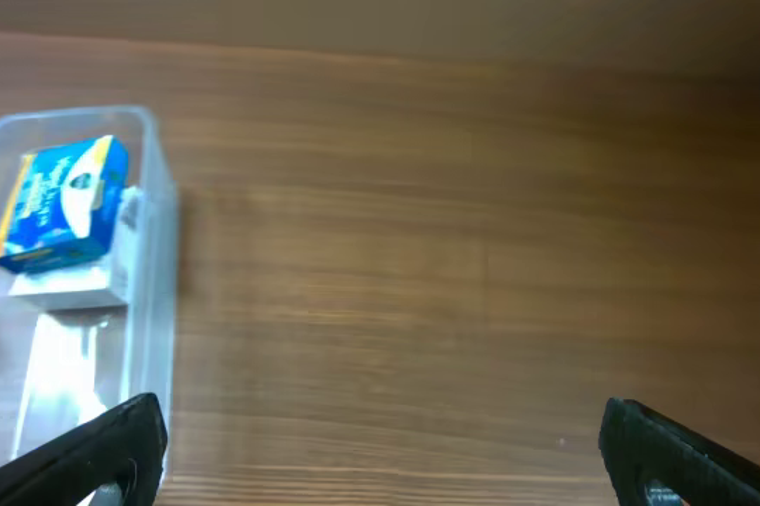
Relative to the hand, does the box @ column 55, row 226 fall on the left or right?
The answer is left.
how far r the fingers from the container @ column 47, row 367
Round it.
0.40 m from the fingertips.
Tell me the distance from the viewpoint to the box @ column 55, row 226. Round it.
It's 0.34 m away.
